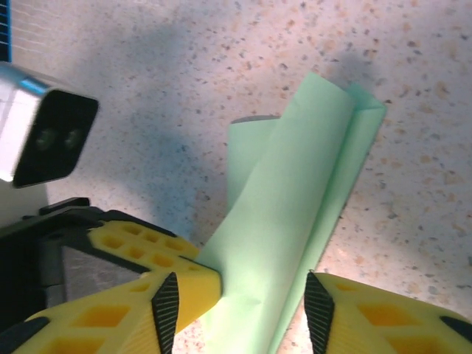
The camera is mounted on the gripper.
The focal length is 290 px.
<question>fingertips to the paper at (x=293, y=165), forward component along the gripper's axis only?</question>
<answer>Approximately 4.2 centimeters.</answer>
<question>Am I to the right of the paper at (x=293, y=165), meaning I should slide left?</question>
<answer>No.</answer>
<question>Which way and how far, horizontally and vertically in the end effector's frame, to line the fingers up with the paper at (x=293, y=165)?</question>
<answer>Right: 2.2 centimeters, then up: 2.5 centimeters.</answer>
